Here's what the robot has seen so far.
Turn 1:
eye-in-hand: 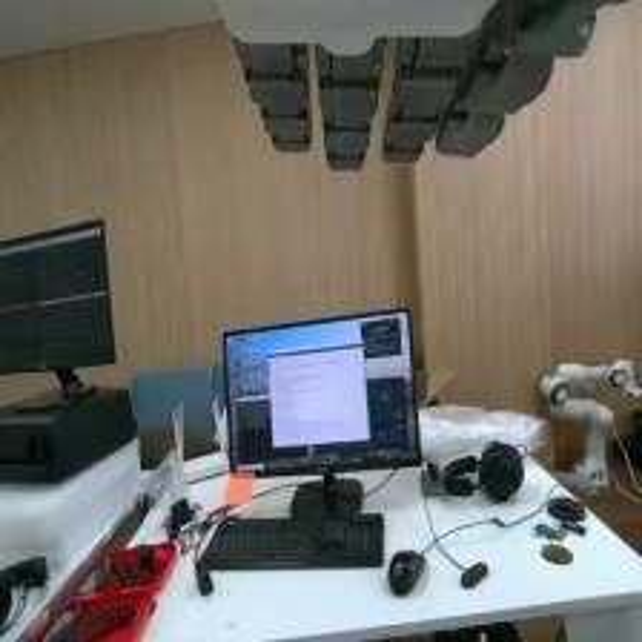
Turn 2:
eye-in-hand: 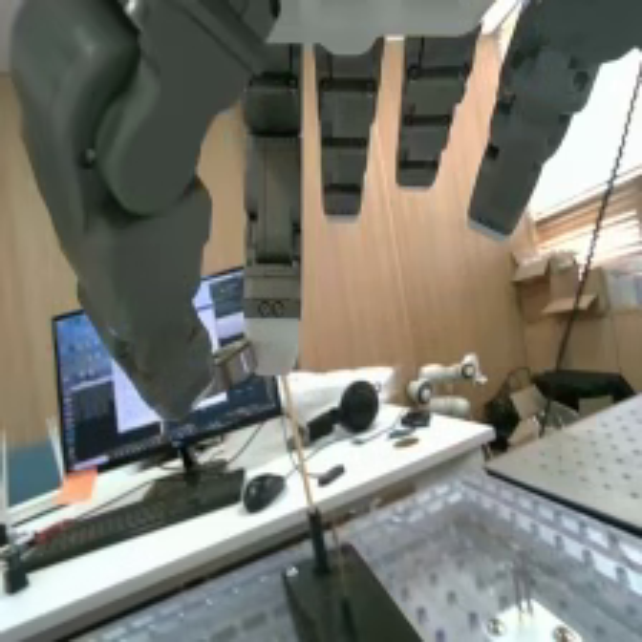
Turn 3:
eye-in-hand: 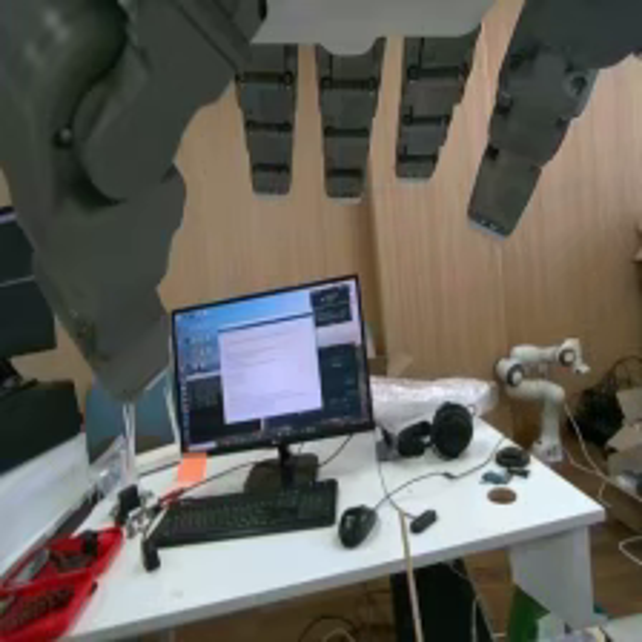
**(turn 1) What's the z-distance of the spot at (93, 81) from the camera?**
264 centimetres or so.

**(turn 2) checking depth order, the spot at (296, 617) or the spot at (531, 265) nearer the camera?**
The nearer one is the spot at (296, 617).

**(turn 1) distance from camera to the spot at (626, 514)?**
The spot at (626, 514) sits about 233 centimetres away.

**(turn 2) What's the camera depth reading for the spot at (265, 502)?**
Estimated at 73 centimetres.

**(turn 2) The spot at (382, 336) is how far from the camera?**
I'd estimate 279 centimetres.

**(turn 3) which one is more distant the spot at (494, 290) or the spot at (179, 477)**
That's the spot at (494, 290).

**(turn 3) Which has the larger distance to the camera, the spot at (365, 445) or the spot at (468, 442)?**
Looks like the spot at (365, 445).

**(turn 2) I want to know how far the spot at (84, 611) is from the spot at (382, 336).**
They're about 234 centimetres apart.

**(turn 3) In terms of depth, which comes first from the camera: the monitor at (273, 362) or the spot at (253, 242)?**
I'd say the monitor at (273, 362).

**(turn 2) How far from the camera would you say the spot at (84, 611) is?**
Roughly 59 centimetres from the viewpoint.

